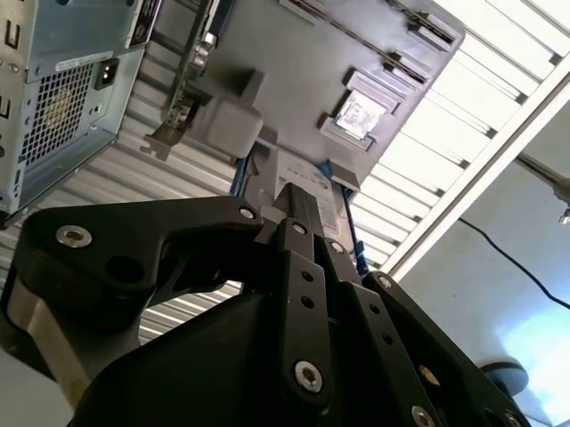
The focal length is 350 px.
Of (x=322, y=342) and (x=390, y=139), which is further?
(x=390, y=139)

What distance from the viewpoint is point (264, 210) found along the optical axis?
133 millimetres

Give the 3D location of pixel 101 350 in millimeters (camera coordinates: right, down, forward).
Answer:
(-34, 25, 64)

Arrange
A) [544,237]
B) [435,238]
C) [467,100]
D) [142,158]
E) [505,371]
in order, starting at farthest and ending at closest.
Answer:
1. [505,371]
2. [544,237]
3. [435,238]
4. [142,158]
5. [467,100]

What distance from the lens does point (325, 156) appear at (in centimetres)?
36.3

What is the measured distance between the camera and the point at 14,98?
0.176 metres

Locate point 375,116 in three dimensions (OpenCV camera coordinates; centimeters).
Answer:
(8.6, -9.1, 33.1)

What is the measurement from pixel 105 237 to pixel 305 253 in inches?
2.25

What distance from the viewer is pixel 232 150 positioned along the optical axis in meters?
0.218

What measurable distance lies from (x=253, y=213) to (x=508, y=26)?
32.6 cm

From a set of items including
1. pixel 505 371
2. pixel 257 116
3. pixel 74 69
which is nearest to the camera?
pixel 257 116

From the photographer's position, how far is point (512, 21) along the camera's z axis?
0.306 m

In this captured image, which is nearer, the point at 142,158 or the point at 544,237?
the point at 142,158

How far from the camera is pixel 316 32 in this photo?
304mm

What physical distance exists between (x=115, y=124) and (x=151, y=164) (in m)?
0.054

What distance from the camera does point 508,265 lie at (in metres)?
1.466

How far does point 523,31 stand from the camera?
0.310 meters

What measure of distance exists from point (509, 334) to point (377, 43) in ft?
6.141

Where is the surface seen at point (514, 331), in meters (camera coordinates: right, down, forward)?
(1.112, 0.574, 1.685)

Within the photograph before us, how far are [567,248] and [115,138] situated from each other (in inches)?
66.78

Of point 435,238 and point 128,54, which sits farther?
point 435,238

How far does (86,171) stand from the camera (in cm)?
38.4

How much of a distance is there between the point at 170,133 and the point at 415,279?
145.2 centimetres
